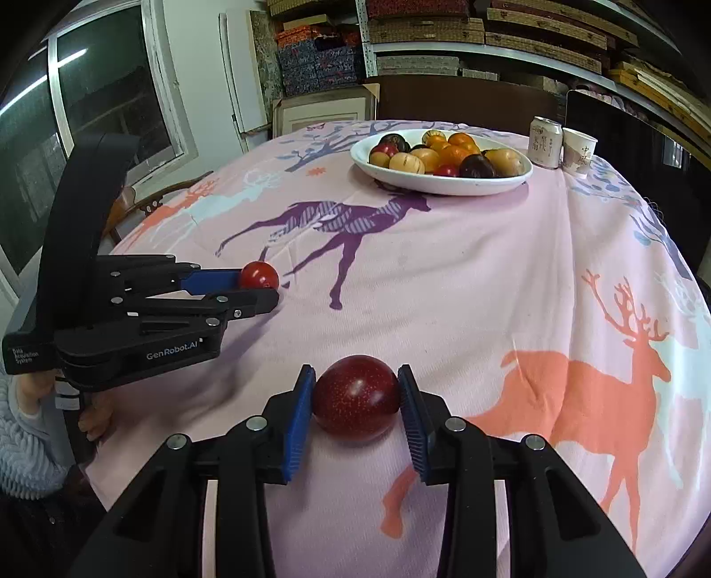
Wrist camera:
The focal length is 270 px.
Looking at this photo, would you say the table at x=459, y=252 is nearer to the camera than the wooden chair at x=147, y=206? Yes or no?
yes

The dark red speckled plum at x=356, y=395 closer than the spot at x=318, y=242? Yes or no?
yes

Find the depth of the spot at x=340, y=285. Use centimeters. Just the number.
20.6

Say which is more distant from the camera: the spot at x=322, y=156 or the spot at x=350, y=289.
spot at x=322, y=156

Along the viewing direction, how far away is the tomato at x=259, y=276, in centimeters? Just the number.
18.1

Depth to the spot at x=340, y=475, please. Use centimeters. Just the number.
11.2

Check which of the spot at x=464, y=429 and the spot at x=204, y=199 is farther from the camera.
spot at x=204, y=199

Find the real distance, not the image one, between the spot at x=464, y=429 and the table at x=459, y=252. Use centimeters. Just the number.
17.4

